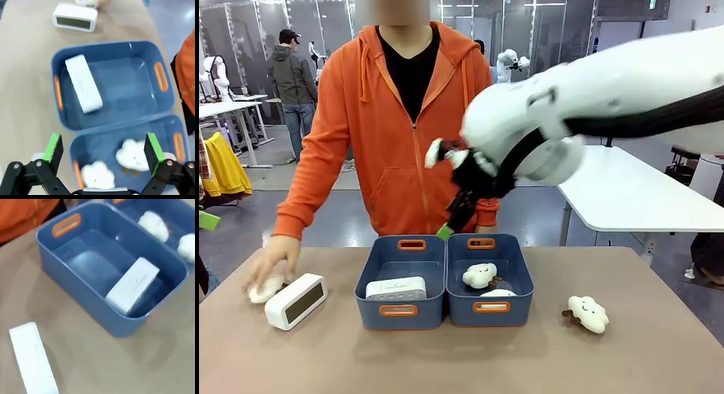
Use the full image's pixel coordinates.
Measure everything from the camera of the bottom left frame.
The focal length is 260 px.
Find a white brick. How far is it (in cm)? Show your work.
Position in the image: (34, 364)
Opposite edges: (18, 369), (47, 359)
Apparent size = √((47 − 18)² + (369 − 359)²) = 31 px
True size ≈ 4.8 cm
Distance from the camera = focal length × true size ÷ apparent size = 260 × 4.8 ÷ 31 = 40.3 cm
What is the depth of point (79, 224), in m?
0.57
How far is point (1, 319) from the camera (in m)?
0.51
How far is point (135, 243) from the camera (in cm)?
55.8
